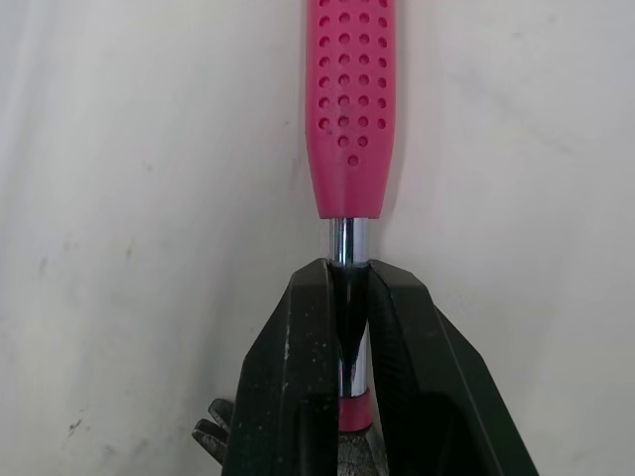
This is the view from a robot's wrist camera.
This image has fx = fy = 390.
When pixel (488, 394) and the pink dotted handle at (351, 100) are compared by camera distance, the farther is the pink dotted handle at (351, 100).
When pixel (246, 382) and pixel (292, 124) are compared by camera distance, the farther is pixel (292, 124).
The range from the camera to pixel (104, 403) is 109 millimetres.
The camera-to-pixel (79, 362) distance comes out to 109 millimetres.
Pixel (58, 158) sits 107 millimetres from the camera.
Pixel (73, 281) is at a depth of 109 millimetres.
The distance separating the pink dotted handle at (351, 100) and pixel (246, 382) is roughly 65 millimetres.
